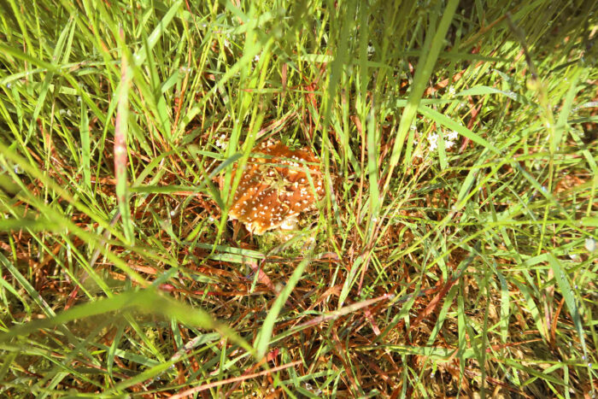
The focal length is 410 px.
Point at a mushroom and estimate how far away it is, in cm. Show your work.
Position in the image: (276, 188)
Endpoints: (244, 223), (310, 152)
Apparent size = √((310 − 244)² + (223 − 152)²) = 97 px
True size ≈ 8.8 cm
Depth = focal length × true size / apparent size = 410 × 8.8 / 97 = 37.2 cm
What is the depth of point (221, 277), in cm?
38.0
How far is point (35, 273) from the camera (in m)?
0.38
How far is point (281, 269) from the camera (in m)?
0.39
